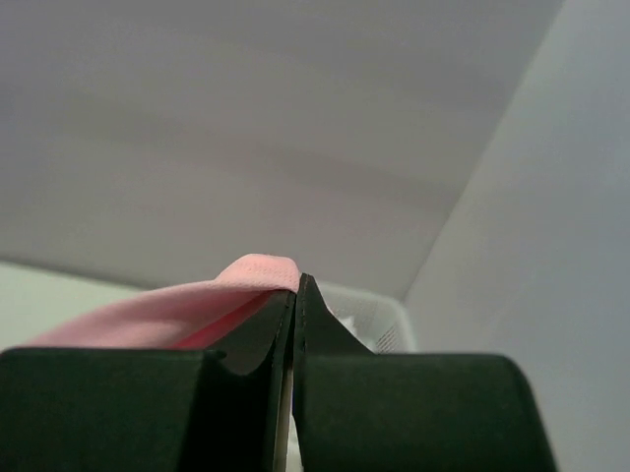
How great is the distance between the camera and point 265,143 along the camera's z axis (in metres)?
0.628

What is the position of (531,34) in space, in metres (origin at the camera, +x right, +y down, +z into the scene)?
(0.302, -0.290, 0.533)

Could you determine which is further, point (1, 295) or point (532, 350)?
point (1, 295)

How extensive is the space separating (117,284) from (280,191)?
408 mm

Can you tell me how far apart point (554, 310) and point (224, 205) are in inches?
20.75

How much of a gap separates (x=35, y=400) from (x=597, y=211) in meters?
0.486

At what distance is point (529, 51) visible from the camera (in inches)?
21.48

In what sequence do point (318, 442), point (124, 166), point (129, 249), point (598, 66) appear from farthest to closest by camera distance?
point (129, 249) → point (124, 166) → point (598, 66) → point (318, 442)

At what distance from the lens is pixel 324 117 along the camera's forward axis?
60.3cm

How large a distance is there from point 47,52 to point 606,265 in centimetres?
75.1

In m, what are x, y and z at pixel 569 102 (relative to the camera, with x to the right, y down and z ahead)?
(0.312, -0.171, 0.468)

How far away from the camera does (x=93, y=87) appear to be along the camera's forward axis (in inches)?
22.59

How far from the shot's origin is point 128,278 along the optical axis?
79.6 centimetres

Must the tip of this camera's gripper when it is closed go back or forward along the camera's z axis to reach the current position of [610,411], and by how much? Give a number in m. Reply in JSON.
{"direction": "forward", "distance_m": 0.192}

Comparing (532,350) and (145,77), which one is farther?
(145,77)

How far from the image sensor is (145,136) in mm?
619

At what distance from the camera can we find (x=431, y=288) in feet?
2.332

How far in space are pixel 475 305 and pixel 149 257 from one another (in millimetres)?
604

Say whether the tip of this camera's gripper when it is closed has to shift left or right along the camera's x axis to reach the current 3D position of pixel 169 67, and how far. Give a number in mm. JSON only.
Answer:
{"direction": "left", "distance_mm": 206}

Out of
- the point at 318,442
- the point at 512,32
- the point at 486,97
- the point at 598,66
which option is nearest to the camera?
the point at 318,442

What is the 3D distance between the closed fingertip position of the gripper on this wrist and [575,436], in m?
0.380

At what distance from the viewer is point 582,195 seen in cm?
42.0

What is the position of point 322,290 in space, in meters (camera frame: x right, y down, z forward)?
(0.014, 0.100, 0.793)

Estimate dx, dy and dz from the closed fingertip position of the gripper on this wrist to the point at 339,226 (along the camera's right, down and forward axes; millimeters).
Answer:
(51, -45, 575)

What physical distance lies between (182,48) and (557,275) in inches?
22.41

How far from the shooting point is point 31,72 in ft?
1.842

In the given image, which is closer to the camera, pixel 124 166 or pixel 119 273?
pixel 124 166
